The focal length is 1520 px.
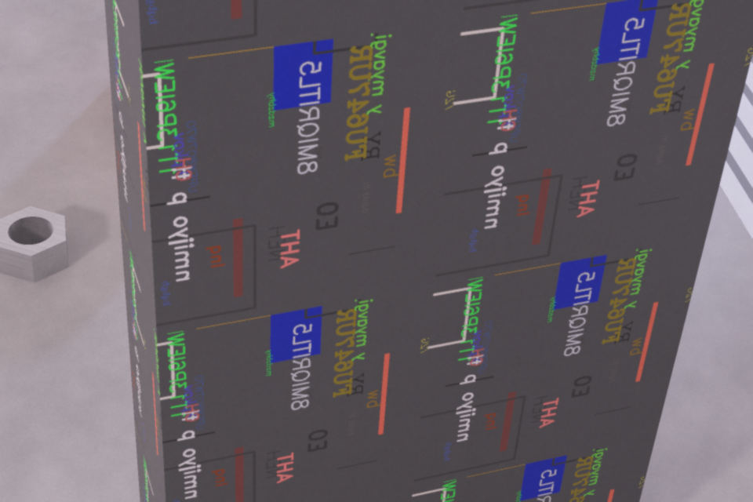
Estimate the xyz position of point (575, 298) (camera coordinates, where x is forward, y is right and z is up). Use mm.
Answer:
(507, 66, -16)

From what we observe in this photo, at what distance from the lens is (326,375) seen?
492mm

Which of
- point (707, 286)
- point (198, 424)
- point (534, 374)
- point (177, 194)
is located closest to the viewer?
point (177, 194)

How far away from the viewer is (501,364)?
516mm

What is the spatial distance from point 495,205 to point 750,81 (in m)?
1.900

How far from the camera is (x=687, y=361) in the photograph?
69.8 centimetres

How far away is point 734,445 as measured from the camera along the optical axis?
0.660 metres

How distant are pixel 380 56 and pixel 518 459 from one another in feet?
0.636

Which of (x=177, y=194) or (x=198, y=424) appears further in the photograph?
(x=198, y=424)

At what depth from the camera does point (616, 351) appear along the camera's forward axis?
0.531 metres

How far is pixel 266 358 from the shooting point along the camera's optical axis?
0.478m

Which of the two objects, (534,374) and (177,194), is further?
(534,374)

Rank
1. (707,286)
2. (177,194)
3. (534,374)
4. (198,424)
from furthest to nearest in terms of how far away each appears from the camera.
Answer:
(707,286), (534,374), (198,424), (177,194)

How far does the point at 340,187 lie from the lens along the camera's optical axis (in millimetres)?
443

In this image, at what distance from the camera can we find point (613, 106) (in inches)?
17.98

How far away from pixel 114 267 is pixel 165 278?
0.947ft

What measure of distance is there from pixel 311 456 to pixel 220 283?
90mm

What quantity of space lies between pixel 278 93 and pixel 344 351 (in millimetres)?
106

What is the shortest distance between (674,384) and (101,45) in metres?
0.388

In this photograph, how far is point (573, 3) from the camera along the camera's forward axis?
16.80 inches

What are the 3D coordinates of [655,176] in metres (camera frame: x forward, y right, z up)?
(0.481, 0.088, 0.024)

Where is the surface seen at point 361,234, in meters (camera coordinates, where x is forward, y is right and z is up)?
(0.457, -0.004, 0.005)
